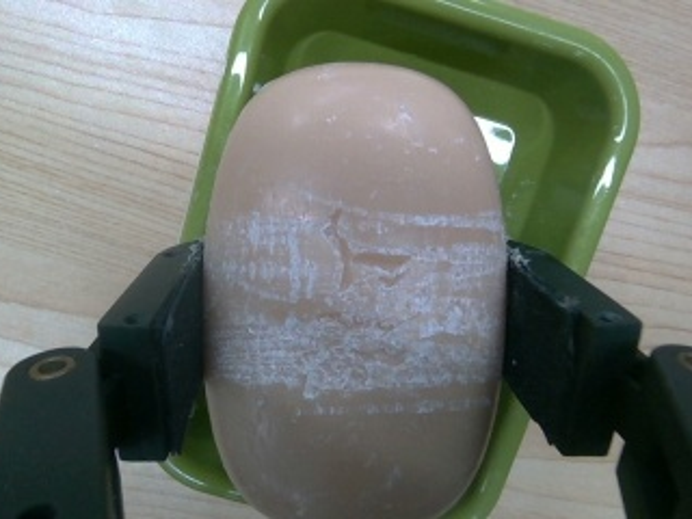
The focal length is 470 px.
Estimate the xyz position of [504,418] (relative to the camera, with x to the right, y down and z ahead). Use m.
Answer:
(0.038, 0.038, 0.115)

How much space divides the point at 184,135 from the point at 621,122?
4.46 inches

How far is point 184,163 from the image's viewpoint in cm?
13.8

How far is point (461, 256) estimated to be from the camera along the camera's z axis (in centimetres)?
7.7

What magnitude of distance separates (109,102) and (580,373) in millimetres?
138

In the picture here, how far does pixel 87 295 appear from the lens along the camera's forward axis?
14.3 cm

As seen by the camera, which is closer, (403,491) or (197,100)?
(403,491)

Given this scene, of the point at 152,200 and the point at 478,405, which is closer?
the point at 478,405

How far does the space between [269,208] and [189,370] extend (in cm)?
3.0

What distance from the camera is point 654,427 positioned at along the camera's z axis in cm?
6.6

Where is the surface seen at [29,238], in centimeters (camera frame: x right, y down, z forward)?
(-9.8, -0.6, 13.9)

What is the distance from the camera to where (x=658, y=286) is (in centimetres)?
15.1

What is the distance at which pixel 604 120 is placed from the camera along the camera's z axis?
10.9 cm

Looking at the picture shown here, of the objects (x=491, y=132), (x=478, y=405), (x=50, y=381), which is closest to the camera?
(x=50, y=381)

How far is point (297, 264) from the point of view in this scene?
73 millimetres

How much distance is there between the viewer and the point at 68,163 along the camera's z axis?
13.7 centimetres

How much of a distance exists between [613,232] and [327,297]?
0.11 meters
